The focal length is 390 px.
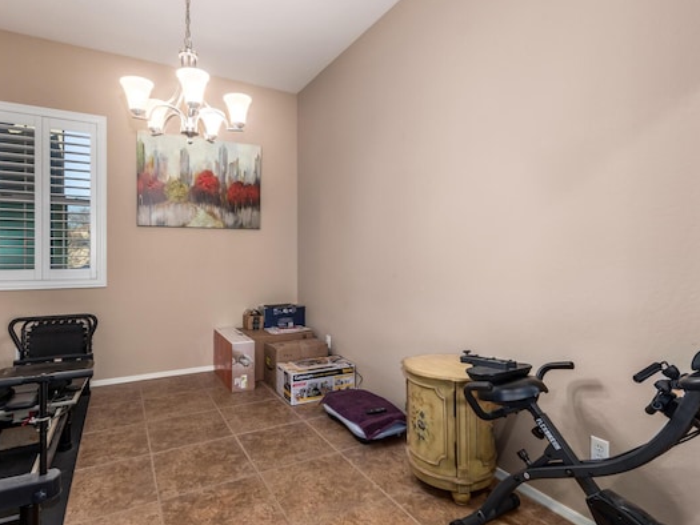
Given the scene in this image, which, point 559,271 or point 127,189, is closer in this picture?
point 559,271

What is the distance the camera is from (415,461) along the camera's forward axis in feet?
7.08

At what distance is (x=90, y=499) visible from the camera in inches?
78.6

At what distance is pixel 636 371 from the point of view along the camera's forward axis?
5.62 feet

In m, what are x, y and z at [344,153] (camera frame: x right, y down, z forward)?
(-0.06, -1.04, 3.68)

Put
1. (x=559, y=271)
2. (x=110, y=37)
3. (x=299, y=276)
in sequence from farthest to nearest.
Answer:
1. (x=299, y=276)
2. (x=110, y=37)
3. (x=559, y=271)

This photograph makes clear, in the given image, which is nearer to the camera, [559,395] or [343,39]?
[559,395]

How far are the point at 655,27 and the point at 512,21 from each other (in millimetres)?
741

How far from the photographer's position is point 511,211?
221 centimetres

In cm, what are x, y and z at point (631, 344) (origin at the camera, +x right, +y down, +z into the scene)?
(119, 35, 173)

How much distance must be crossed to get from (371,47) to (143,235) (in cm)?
280

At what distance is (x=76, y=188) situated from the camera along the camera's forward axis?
346cm

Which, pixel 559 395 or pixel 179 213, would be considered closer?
pixel 559 395

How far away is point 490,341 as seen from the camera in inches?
92.2

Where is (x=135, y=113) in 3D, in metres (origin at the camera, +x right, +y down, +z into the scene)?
(-1.30, -0.90, 2.25)

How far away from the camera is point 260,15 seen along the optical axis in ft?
10.00

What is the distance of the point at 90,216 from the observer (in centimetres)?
353

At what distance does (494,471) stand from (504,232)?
4.21ft

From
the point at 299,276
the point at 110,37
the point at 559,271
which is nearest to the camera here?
the point at 559,271

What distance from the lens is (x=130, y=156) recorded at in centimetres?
371

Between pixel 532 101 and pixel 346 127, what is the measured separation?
1.91 m

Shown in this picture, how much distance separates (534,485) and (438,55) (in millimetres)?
2642

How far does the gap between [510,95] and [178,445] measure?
9.85 feet
